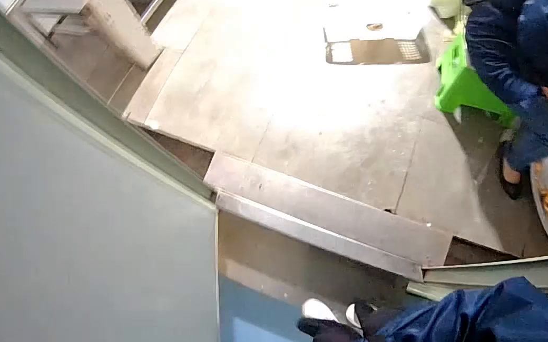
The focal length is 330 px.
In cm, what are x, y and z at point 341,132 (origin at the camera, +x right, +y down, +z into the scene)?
(26.2, -15.1, 125.0)

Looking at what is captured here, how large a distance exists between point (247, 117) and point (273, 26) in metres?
0.481

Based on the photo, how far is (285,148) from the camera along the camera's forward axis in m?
1.262

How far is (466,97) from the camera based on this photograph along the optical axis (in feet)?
3.489

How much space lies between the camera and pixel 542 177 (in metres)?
0.996

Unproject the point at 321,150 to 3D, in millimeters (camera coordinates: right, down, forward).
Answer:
(183, -79, 1244)

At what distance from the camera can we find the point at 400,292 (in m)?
1.215

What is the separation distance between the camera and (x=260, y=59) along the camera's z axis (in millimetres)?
1387

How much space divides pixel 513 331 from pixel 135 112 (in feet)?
5.097

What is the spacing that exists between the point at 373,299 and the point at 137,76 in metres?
1.619

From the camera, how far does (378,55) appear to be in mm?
1328

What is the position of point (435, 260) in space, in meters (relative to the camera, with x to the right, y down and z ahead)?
(0.574, 0.326, 1.030)

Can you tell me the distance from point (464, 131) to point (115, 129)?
122.8cm

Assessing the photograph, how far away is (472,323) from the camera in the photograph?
29.9cm

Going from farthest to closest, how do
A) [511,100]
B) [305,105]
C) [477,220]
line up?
[305,105] → [477,220] → [511,100]

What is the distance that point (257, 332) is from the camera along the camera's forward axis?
131.4cm

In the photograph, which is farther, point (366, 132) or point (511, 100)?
point (366, 132)

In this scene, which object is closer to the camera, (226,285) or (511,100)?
(511,100)

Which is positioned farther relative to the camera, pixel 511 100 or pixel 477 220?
pixel 477 220

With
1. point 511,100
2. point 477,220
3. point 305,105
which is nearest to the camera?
point 511,100

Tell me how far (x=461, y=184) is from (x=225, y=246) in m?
0.986

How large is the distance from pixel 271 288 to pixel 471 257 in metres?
0.805

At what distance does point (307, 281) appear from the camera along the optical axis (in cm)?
125.6
